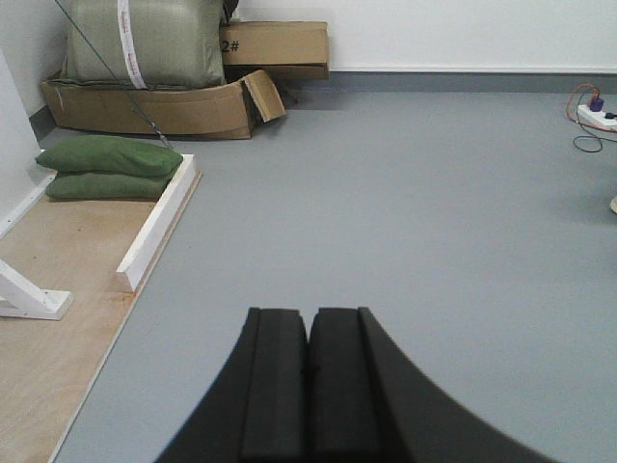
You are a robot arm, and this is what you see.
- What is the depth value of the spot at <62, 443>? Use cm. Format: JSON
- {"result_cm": 103.2}
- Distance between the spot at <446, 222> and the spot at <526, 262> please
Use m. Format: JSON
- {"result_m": 0.285}
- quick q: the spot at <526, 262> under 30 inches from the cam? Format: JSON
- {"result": false}
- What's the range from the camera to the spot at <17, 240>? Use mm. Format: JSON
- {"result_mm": 1587}
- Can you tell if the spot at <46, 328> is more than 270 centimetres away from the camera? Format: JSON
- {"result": false}
